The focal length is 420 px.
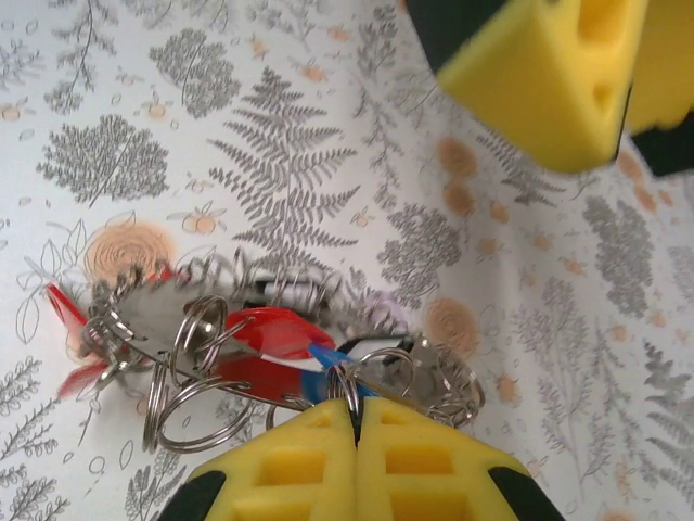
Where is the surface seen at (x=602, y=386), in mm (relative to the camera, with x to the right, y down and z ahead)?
(186, 93, 309)

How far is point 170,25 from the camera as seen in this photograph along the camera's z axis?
286 millimetres

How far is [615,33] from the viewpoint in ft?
0.258

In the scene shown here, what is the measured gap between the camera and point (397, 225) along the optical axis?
29.4 centimetres

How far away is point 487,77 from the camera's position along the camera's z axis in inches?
3.45

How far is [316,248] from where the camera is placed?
0.262 m

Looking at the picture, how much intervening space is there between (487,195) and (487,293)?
3.43 inches

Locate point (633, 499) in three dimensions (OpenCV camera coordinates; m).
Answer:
(0.189, 0.160, 0.280)

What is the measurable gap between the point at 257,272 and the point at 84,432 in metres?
0.109

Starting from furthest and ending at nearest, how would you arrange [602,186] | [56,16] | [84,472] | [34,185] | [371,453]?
[602,186] > [56,16] > [34,185] > [84,472] > [371,453]

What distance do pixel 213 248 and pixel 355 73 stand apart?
0.636 ft

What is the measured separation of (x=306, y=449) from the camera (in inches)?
2.81

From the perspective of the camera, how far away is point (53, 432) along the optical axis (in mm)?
177

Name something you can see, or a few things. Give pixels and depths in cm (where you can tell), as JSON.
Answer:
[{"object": "keyring", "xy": [204, 327]}, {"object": "floral table", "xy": [130, 152], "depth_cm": 23.9}]

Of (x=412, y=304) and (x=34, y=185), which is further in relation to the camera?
(x=412, y=304)

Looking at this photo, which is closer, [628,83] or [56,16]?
[628,83]

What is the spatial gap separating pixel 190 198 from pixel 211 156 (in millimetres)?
33

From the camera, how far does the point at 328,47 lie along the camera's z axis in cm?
33.9
